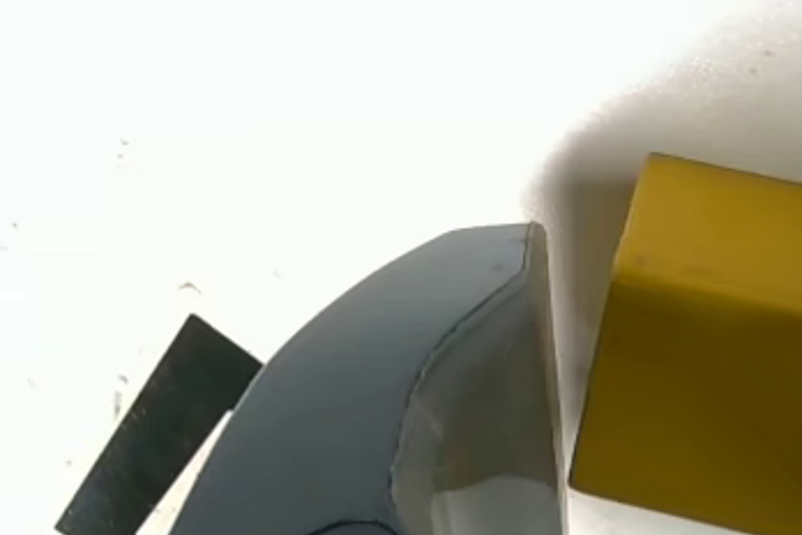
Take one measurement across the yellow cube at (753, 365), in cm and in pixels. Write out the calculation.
Physical span ≈ 5.5 cm
Edge pixels: (720, 524), (791, 184)
Span in pixels = √((791 − 720)² + (524 − 184)²) = 347 px
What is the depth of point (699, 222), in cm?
13.1
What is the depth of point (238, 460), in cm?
8.4
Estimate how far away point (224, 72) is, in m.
0.159
